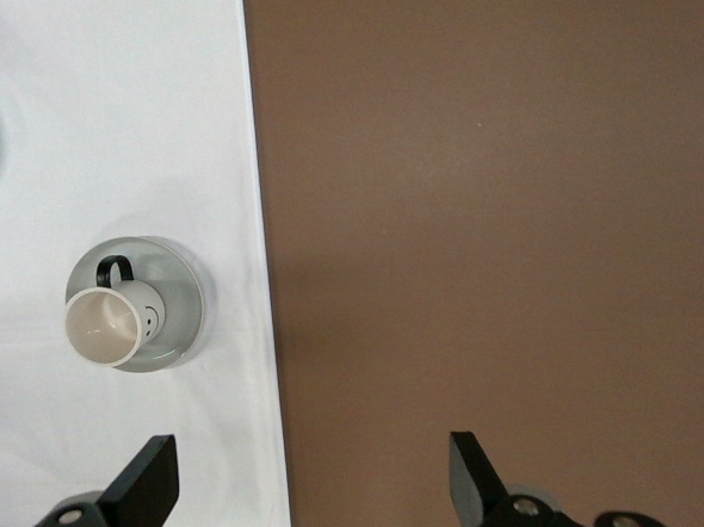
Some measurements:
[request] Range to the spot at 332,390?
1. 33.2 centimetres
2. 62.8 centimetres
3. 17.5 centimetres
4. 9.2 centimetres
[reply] 2.
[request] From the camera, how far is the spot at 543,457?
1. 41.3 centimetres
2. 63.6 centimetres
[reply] 2.
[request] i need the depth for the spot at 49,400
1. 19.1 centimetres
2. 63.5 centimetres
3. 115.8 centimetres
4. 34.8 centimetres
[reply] 2.
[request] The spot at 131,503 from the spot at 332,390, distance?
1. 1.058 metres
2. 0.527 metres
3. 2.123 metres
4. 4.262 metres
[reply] 2.
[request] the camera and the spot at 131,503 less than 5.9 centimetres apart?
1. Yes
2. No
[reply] 2.
